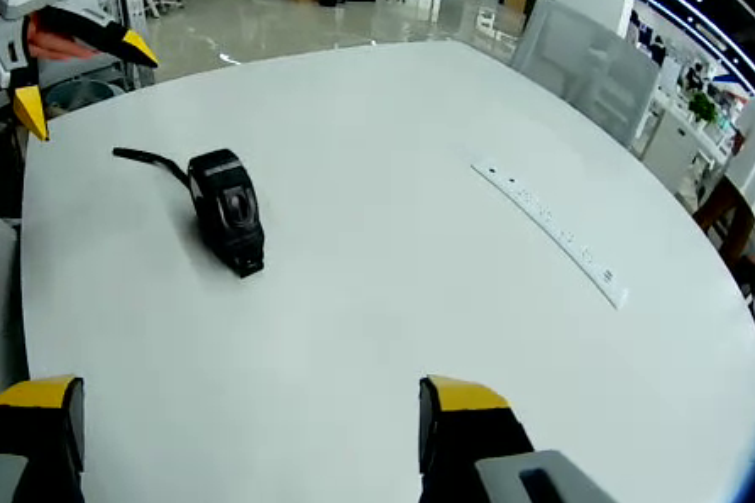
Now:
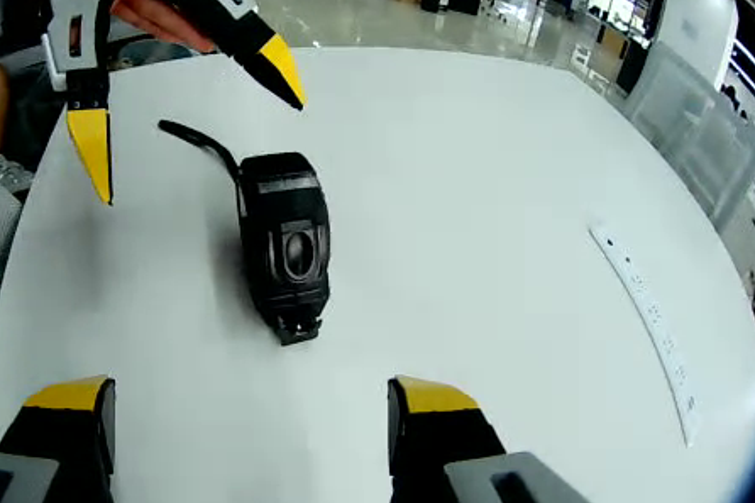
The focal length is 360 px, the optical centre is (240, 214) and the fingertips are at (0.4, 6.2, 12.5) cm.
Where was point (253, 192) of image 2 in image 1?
[201, 177]
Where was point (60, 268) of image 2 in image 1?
[67, 268]
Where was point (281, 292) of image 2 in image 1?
[232, 237]
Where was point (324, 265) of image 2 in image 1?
[256, 216]
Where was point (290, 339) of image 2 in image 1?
[245, 272]
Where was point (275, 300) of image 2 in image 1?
[229, 245]
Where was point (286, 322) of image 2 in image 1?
[240, 260]
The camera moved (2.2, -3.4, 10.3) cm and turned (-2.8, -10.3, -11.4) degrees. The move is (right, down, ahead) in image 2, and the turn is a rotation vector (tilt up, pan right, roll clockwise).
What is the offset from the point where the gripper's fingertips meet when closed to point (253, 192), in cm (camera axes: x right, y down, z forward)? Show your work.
In image 1: (201, 177)
Lens distortion: small
Corrected for the turn = (201, 177) rotated by (2.8, 10.3, 11.4) degrees = (275, 159)
Parallax in y = 159 − 192 = -33 px
Pixels from centre = 159 − 214 = -55 px
Depth = (focal length × move down − pixels from centre × move ahead) / parallax = (360 × (-3.4) − (-55) × 10.3) / (-33) = (-1224 − (-566.5)) / (-33) = -657.5 / (-33) = 19.9 cm
Right of the camera = (x − centre x) × depth / focal length = (253 − 240) × 19.9 / 360 = 0.7 cm
Down from the camera = (y − centre y) × depth / focal length = (192 − 214) × 19.9 / 360 = -1.2 cm
Offset = (right, down, depth) − fingertips = (0.7, -1.2, 19.9) − (0.4, 6.2, 12.5) = (0.3, -7.4, 7.4) cm
Between the fingers? no
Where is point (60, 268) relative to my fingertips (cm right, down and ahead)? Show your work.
In image 1: (67, 268)
Lens distortion: large, but it mostly cancels out here
Corrected for the turn = (67, 268) rotated by (2.8, 10.3, 11.4) degrees = (136, 221)
Parallax in x = 136 − 60 = 76 px
Pixels from centre = 136 − 240 = -104 px
Depth = (focal length × move right − pixels from centre × move ahead) / parallax = (360 × 2.2 − (-104) × 10.3) / 76 = (792 − (-1071.2)) / 76 = 1863.2 / 76 = 24.5 cm
Right of the camera ≈ -13.6 cm
Down from the camera ≈ 4.1 cm
Offset = (right, down, depth) − fingertips = (-13.6, 4.1, 24.5) − (0.4, 6.2, 12.5) = (-14.0, -2.1, 12.0) cm
Between the fingers? no
